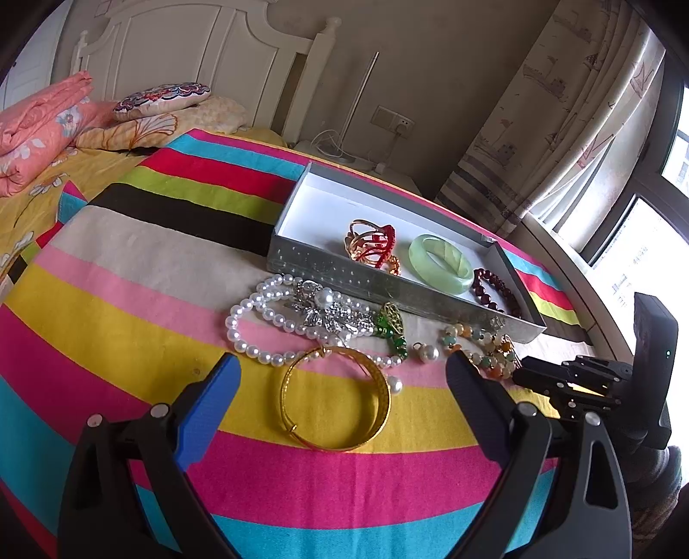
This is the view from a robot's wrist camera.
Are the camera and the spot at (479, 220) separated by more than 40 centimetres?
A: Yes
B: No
A

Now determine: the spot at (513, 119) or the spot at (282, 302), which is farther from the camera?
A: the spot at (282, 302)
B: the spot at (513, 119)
B

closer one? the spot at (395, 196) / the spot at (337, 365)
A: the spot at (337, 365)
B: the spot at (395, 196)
A

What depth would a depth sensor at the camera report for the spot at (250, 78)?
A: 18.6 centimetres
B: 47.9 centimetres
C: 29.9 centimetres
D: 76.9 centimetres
D

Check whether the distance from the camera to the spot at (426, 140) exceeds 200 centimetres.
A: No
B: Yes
A

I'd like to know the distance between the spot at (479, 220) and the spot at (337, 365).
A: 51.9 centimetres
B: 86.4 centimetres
B

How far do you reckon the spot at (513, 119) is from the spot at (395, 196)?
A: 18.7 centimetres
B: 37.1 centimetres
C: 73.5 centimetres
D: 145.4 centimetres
C

